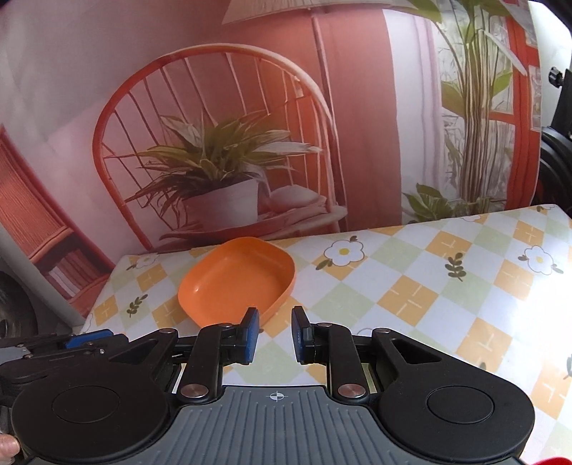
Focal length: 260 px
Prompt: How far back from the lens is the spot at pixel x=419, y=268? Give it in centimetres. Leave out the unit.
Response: 31.1

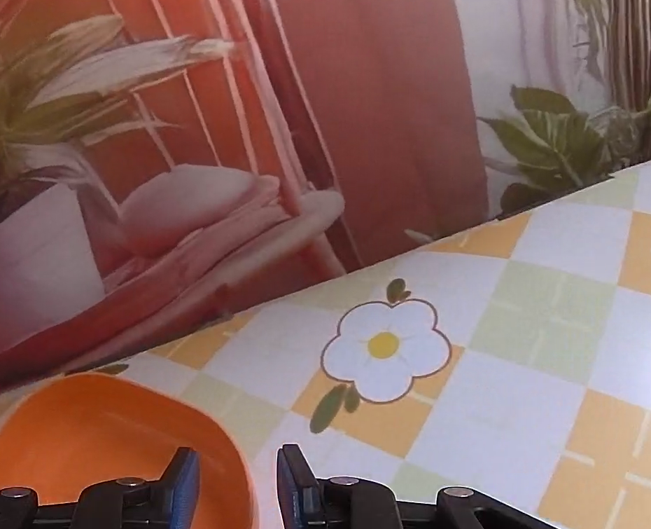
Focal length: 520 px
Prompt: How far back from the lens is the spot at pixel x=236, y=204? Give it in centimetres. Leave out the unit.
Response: 34.0

